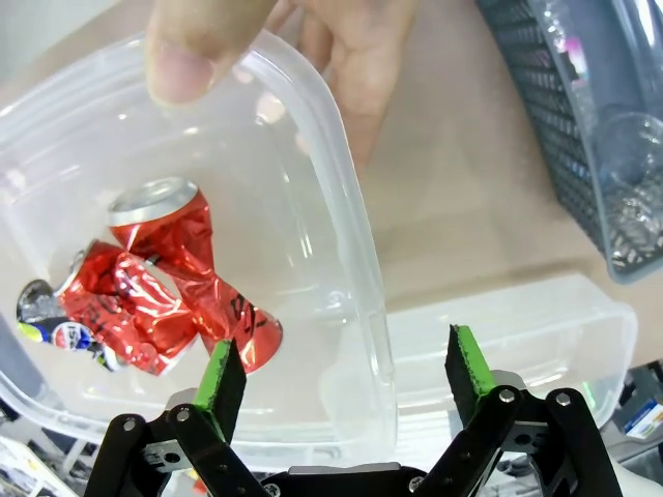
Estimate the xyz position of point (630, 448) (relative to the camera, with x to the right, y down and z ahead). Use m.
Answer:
(1.799, 1.160, 1.527)

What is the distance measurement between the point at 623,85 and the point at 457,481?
38.4cm

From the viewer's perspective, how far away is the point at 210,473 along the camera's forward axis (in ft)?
0.24

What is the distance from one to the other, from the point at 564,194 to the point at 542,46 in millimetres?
152

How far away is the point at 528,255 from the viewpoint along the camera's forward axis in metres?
0.36

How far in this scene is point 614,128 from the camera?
0.28 m

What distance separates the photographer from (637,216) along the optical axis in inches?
10.05

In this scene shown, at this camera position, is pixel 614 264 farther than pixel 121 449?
Yes

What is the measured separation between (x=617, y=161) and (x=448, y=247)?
207 mm

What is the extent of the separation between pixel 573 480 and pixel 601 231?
231mm

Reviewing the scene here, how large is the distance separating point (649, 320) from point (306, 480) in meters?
0.53

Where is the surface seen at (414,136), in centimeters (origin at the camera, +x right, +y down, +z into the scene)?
(7.4, -10.6, 31.7)

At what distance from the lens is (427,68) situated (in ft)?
0.94

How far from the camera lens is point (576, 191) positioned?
0.26 metres

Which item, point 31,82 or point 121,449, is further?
point 31,82

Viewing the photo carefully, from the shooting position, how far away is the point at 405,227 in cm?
36.0

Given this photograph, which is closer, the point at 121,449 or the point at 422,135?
the point at 121,449

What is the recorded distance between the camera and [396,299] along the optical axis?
40.1 cm

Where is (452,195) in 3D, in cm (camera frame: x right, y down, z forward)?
(11.3, -5.7, 33.9)

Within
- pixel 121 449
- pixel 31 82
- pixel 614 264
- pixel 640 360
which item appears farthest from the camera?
pixel 640 360

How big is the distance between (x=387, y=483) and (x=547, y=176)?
0.33m

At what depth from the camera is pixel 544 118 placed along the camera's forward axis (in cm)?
26.0

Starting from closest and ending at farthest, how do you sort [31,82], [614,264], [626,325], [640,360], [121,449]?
[121,449] → [614,264] → [626,325] → [31,82] → [640,360]
